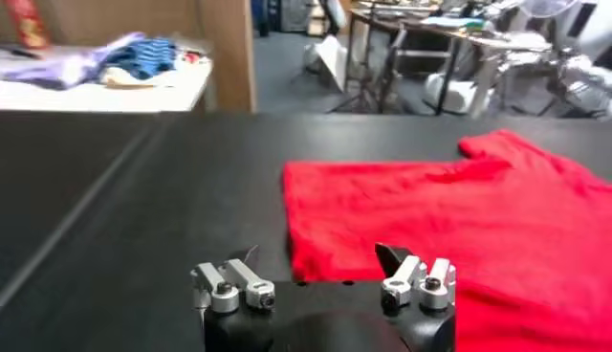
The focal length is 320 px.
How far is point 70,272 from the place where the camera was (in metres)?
0.302

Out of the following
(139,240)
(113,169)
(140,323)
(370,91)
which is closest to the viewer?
(140,323)

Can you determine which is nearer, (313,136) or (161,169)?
(161,169)

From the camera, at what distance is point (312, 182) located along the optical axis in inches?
17.42

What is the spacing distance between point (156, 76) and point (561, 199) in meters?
0.828

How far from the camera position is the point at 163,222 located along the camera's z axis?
36.9 centimetres

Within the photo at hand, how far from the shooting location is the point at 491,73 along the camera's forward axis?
1.674m

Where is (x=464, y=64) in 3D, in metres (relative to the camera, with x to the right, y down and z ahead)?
(1.474, -1.053, 2.919)

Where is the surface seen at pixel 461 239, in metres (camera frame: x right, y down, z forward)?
(0.176, 0.071, 0.356)

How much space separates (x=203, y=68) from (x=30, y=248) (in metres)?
0.734

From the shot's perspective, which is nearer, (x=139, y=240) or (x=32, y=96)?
(x=139, y=240)

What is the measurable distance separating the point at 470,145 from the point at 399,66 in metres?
3.754

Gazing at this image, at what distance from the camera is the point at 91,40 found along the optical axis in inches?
47.35

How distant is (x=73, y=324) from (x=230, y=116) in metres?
0.447

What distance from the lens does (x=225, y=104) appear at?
3.939ft

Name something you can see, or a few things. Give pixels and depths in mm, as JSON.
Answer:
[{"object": "shirt", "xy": [449, 220], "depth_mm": 384}]

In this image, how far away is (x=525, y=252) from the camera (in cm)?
34.0

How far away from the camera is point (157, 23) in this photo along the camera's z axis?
1.235 meters
